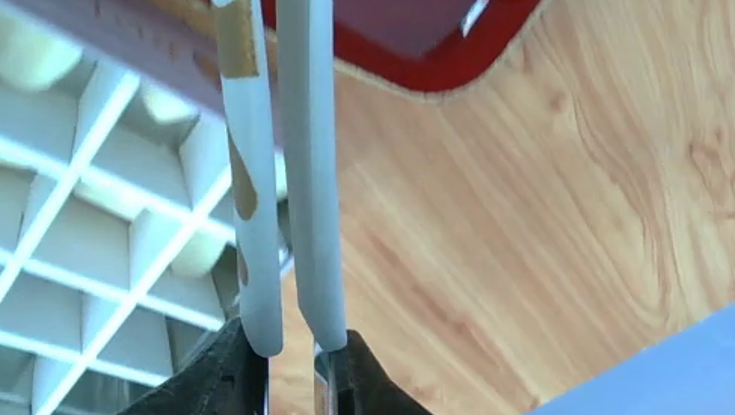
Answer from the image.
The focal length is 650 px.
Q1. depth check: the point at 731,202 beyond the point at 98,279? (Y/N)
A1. Y

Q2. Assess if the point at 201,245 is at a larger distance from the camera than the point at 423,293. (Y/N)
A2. N

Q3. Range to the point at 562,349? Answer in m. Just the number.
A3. 0.461

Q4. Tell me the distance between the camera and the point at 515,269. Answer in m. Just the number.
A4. 0.387

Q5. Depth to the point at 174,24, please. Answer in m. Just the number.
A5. 0.230

